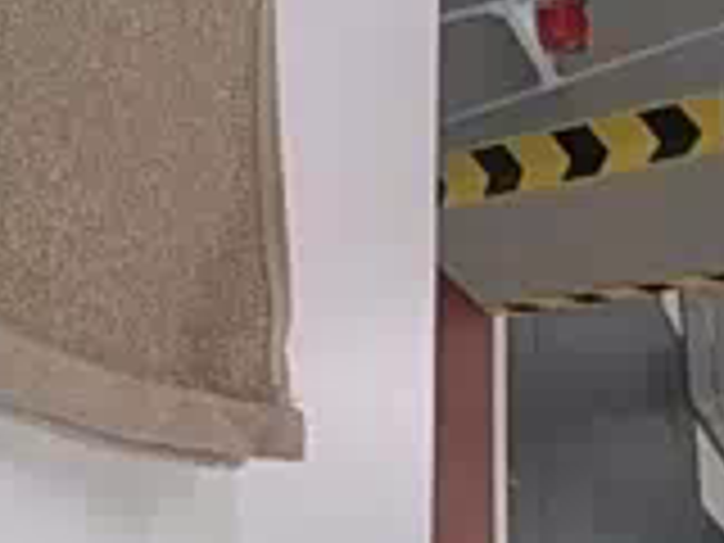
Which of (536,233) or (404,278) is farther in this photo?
(536,233)

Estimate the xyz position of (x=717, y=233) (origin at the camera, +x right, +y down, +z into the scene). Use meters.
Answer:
(0.865, -0.089, 2.528)

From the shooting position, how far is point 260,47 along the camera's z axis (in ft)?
1.188

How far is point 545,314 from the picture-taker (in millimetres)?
3794

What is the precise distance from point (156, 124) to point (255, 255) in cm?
6.0

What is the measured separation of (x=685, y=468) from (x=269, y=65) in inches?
237.88

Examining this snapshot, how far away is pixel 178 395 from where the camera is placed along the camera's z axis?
10.65 inches

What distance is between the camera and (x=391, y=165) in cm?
46.2

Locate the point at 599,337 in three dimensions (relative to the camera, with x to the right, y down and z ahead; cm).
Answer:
(105.2, 30.3, 453.0)

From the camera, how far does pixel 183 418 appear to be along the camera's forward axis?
0.271 meters

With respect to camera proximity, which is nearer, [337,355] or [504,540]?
[337,355]

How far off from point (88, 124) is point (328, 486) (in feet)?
0.530

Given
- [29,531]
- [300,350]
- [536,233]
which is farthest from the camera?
[536,233]

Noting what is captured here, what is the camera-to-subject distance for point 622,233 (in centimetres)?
253.9

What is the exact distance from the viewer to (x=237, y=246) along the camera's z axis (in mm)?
331

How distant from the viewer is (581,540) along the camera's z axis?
12.409 feet

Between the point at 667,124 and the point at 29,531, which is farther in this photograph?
the point at 667,124

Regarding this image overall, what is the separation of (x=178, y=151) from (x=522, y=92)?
2066 millimetres

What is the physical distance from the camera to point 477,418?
2.982 meters

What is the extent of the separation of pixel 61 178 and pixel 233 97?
0.318ft

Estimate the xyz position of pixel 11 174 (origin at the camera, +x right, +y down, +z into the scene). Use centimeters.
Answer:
(-9.0, -2.5, 24.6)

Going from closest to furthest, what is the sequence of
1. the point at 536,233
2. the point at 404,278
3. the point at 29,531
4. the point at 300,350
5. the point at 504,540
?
the point at 29,531 → the point at 300,350 → the point at 404,278 → the point at 536,233 → the point at 504,540

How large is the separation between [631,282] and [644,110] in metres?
0.743
